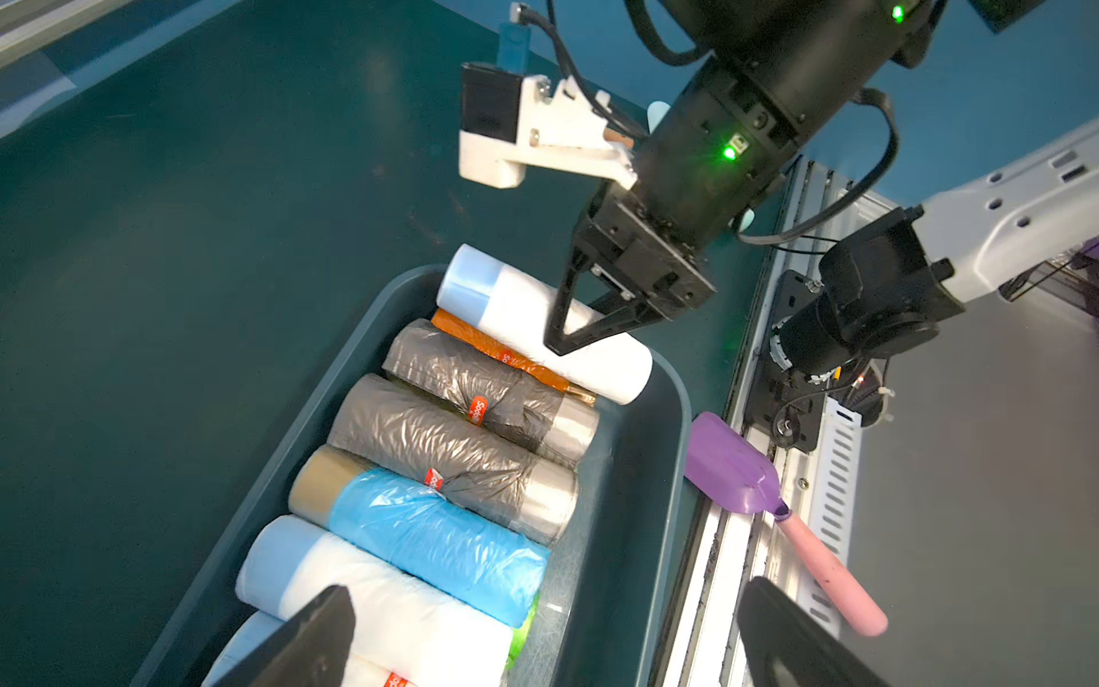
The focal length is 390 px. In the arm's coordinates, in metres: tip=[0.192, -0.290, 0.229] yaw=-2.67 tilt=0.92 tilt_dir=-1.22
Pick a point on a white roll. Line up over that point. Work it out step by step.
White roll: at (425, 635)
Spot straight below the gripper: (506, 577)
Error right in the image: about -0.041 m
Error up in the image: about -0.025 m
Image right, in the arm's axes = (cos(yaw), sin(yaw)) = (cos(-2.67), sin(-2.67)) = (-0.891, -0.454)
Image up, in the arm's axes = (-sin(yaw), cos(yaw)) = (0.454, -0.891)
Move = error right * image right + error up * image up = -0.041 * (-0.891, -0.454) + (-0.025) * (0.454, -0.891) = (0.025, 0.041) m
New position = tip + move = (0.192, -0.290) + (0.025, 0.041) = (0.217, -0.249) m
Length of the move = sqrt(0.025^2 + 0.041^2) = 0.048 m
Lined up to begin with (within 0.02 m)? 0.048 >= 0.02, so no
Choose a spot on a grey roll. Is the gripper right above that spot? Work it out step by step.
Grey roll: at (532, 413)
Spot straight below the gripper: (506, 577)
Error right in the image: about 0.014 m
Error up in the image: about 0.089 m
Image right, in the arm's axes = (cos(yaw), sin(yaw)) = (cos(-2.67), sin(-2.67)) = (-0.891, -0.454)
Image up, in the arm's axes = (-sin(yaw), cos(yaw)) = (0.454, -0.891)
Move = error right * image right + error up * image up = 0.014 * (-0.891, -0.454) + 0.089 * (0.454, -0.891) = (0.028, -0.086) m
New position = tip + move = (0.192, -0.290) + (0.028, -0.086) = (0.220, -0.376) m
Length of the move = sqrt(0.028^2 + (-0.086)^2) = 0.090 m
Lined up (within 0.02 m)? 0.090 >= 0.02, so no
